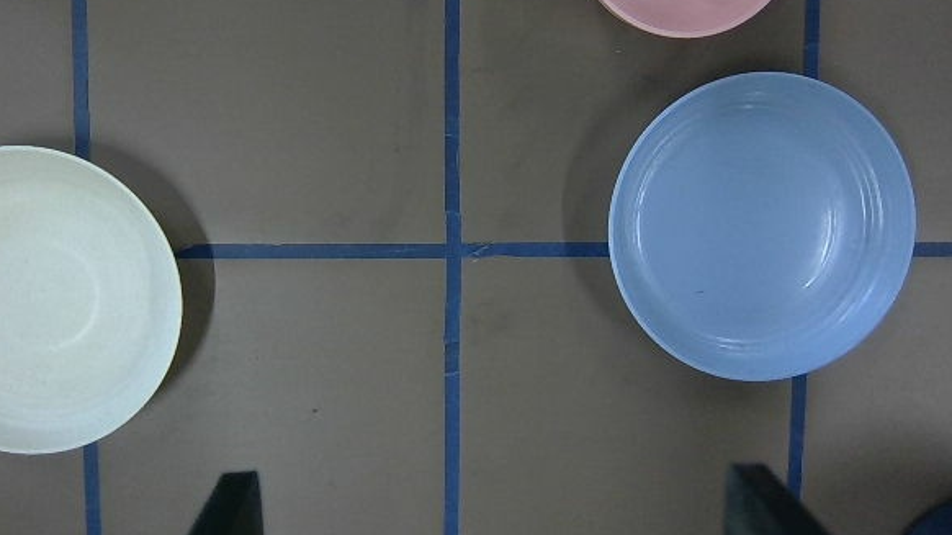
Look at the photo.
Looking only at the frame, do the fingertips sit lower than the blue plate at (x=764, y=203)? Yes.
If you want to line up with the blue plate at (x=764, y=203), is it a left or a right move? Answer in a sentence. With the gripper as reference, the blue plate at (x=764, y=203) sits to the right.
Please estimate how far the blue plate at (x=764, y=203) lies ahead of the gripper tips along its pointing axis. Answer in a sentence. The along-axis distance from the fingertips to the blue plate at (x=764, y=203) works out to 0.356 m.
